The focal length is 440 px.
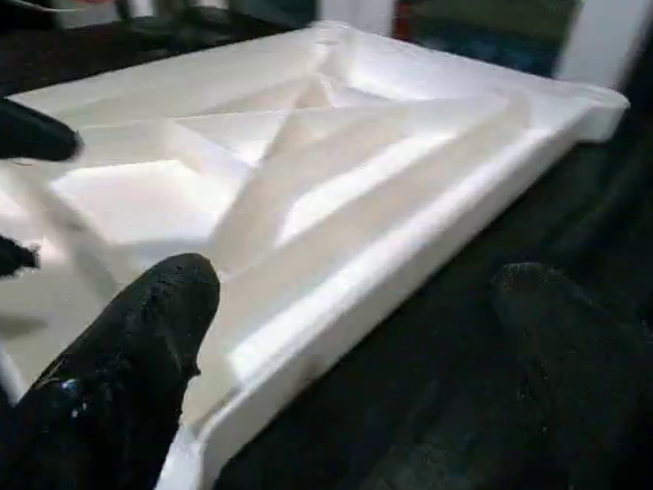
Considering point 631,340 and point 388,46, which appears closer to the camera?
point 631,340

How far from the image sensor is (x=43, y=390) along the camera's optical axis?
6.1cm

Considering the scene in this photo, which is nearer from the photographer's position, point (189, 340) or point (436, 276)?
point (189, 340)

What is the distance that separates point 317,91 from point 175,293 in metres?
0.395

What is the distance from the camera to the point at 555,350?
0.075 m

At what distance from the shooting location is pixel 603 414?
6.4 centimetres

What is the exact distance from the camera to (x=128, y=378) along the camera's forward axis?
68 millimetres

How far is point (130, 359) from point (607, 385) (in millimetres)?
72

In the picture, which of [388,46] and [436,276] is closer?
[436,276]

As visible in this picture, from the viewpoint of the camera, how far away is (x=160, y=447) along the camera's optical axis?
74 mm

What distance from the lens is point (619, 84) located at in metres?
0.471

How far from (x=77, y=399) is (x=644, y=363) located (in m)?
0.079

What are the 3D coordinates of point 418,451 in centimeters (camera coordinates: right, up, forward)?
(3.5, -7.9, 16.7)

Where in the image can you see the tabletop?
[415, 364]

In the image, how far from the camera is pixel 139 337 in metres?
0.072

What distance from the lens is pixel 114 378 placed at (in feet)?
0.213

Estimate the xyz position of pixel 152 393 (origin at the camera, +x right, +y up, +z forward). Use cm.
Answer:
(-2.9, -2.5, 7.3)
